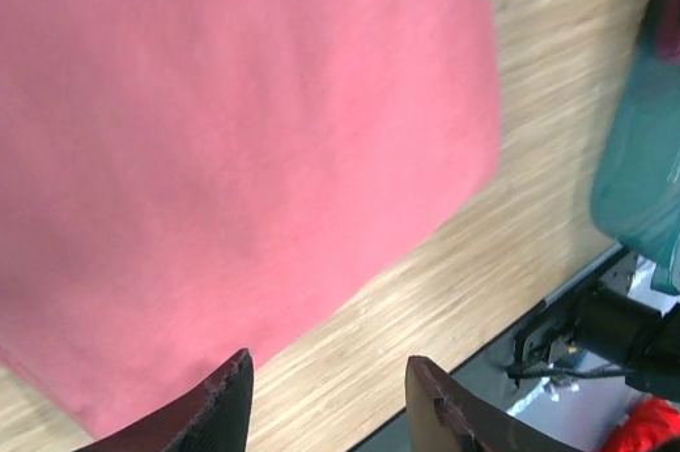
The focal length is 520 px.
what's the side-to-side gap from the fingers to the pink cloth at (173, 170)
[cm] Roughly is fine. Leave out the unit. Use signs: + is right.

-5

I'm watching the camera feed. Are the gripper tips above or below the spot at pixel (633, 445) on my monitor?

above

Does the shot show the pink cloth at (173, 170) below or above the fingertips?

above

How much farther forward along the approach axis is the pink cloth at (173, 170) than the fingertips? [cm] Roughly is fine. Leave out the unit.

6

